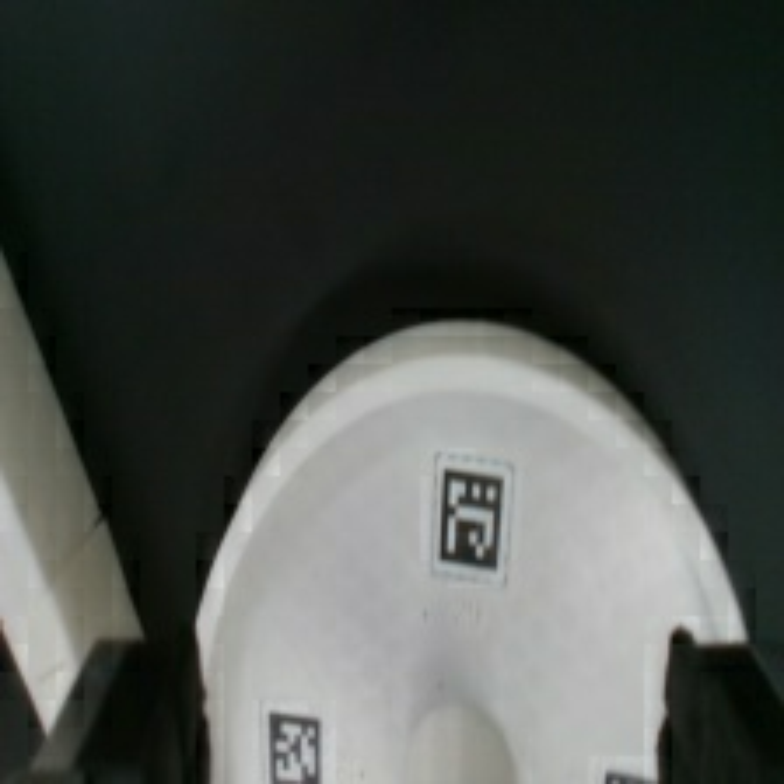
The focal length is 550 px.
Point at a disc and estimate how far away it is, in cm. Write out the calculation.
Location: (463, 544)
Opposite edges: (218, 553), (715, 553)
Size in the image = 715 - 218 = 497 px
True size: about 15.4 cm
Depth = focal length * true size / size in the image = 550 * 15.4 / 497 = 17.0 cm
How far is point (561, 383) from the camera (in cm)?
15.9
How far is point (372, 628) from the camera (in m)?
0.198
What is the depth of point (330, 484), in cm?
18.6
